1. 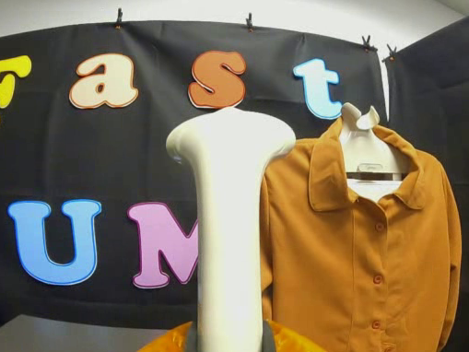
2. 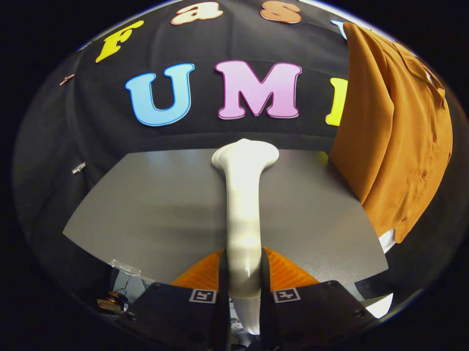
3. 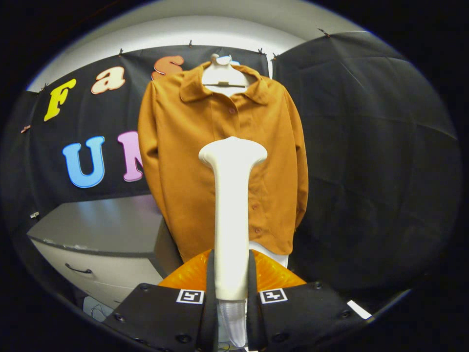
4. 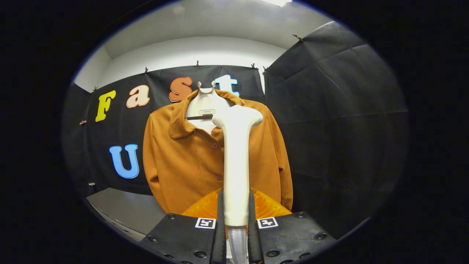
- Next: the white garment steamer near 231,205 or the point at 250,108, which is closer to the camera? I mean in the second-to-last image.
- The white garment steamer near 231,205.
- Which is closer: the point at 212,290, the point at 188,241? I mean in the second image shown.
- The point at 212,290.
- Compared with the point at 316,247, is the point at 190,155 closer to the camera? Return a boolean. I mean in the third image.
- True
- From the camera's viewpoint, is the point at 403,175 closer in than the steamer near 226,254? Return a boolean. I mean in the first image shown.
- False
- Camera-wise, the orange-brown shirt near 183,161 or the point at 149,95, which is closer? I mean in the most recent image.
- The orange-brown shirt near 183,161.
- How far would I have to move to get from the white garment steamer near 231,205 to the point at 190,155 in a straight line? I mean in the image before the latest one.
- 25 cm.
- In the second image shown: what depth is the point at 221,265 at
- 10 cm.
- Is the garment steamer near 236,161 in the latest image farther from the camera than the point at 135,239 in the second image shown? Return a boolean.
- False
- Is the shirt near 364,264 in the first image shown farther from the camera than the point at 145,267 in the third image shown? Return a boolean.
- True
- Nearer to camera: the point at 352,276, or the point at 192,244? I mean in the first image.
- The point at 352,276.
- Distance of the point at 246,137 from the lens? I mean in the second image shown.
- 71 cm.
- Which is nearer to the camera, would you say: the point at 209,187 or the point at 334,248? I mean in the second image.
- The point at 334,248.
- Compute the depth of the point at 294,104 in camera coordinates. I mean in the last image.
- 75 cm.
